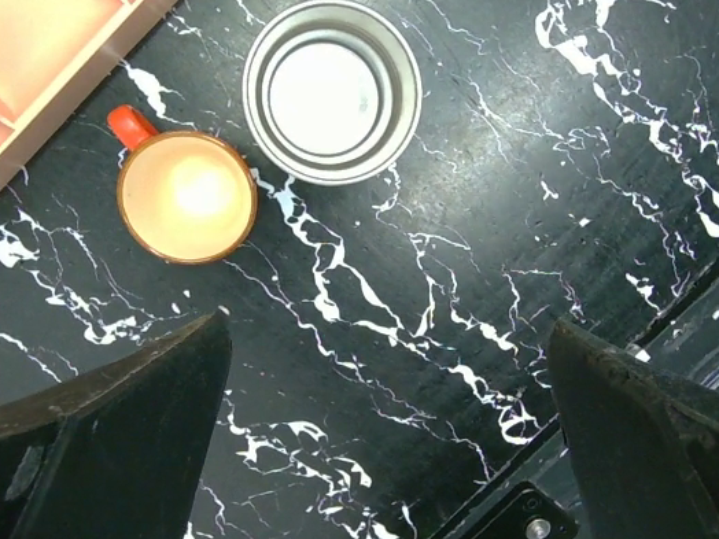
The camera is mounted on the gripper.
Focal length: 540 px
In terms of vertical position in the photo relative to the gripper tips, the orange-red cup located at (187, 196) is further up.
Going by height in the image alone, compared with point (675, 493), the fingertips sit higher.
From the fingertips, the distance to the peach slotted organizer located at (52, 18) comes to 23.5cm.
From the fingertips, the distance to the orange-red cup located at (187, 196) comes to 16.1cm.
